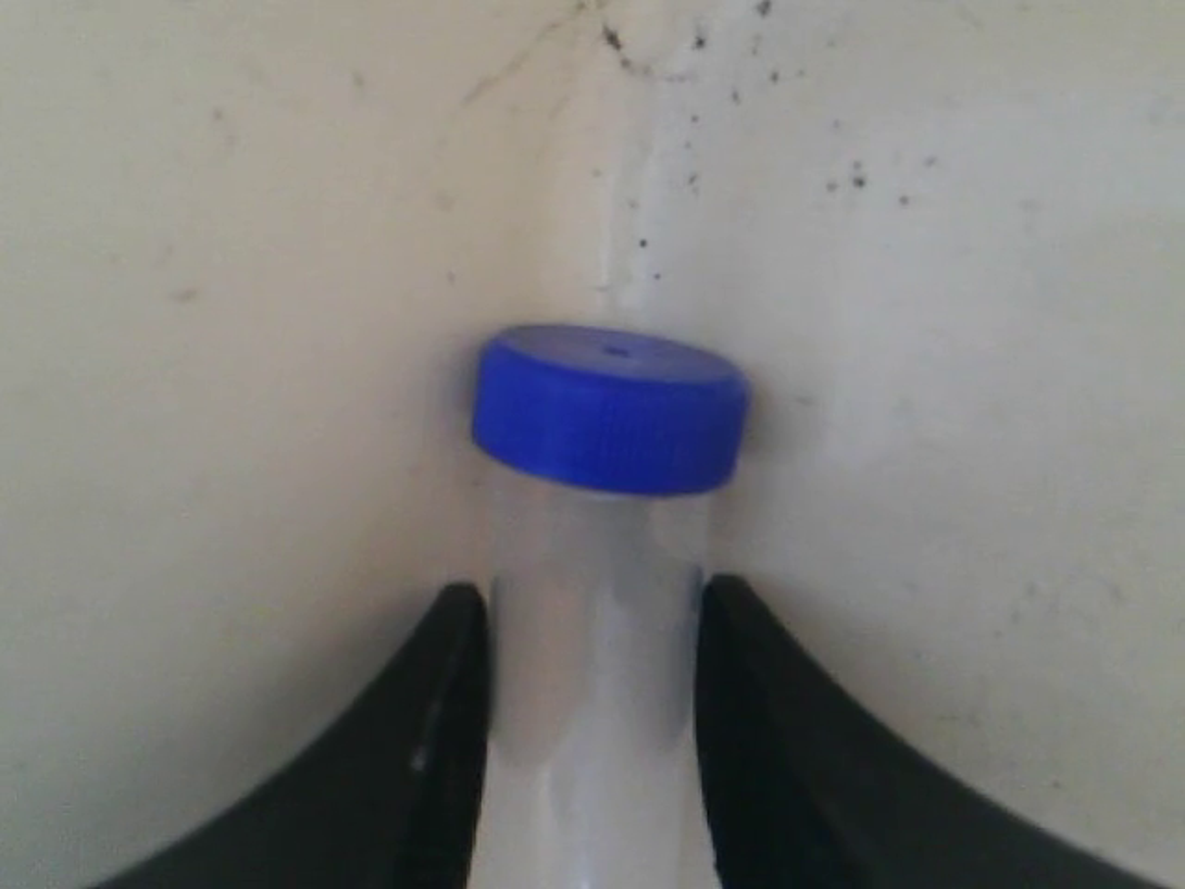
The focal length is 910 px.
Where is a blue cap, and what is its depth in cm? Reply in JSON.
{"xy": [619, 412], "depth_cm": 9.4}
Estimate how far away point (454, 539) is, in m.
0.116
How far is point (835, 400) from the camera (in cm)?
11.0
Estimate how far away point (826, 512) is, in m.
0.113
